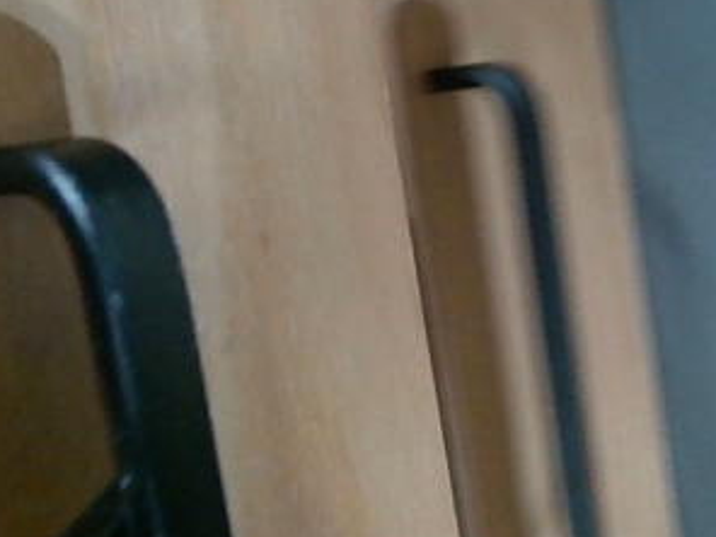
depth of point (673, 27): 34 centimeters.
point (199, 139) rearward offset from point (27, 426): 3 centimeters.
lens-to-point (487, 305) distance: 29 centimeters.
dist point (378, 446) to point (603, 35): 21 centimeters.
distance from point (712, 530) to point (27, 426): 32 centimeters.
